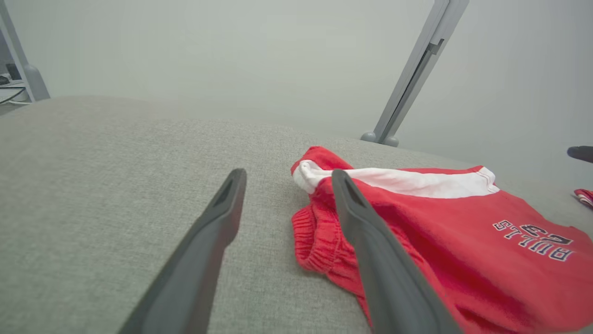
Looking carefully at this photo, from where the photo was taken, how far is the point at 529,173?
70.9 cm

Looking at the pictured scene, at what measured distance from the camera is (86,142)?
233 mm

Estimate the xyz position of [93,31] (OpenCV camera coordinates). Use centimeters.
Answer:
(-49.9, -31.9, 53.8)

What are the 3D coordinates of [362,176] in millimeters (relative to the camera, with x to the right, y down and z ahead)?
(58, 14, 199)

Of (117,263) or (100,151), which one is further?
(100,151)

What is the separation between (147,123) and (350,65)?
45.5cm

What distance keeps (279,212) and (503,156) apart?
0.81 meters

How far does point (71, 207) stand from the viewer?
0.555ft

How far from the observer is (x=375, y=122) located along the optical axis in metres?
0.64

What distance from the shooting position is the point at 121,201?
0.18m

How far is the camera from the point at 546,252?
0.19 m

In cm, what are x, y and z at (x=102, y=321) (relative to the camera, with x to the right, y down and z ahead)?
(-10.7, 8.9, 11.9)

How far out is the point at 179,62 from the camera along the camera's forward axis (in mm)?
573

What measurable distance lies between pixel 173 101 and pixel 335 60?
455 mm

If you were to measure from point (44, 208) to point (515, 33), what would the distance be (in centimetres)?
82.3

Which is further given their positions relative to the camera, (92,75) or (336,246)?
(92,75)

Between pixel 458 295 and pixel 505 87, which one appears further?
pixel 505 87

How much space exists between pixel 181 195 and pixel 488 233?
0.937ft

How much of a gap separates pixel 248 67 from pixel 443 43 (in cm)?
46.3

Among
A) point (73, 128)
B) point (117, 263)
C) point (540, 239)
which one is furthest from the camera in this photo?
point (73, 128)

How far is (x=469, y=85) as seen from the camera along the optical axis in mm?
564

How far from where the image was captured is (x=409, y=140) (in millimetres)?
674

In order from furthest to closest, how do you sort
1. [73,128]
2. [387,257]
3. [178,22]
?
[178,22] > [73,128] > [387,257]
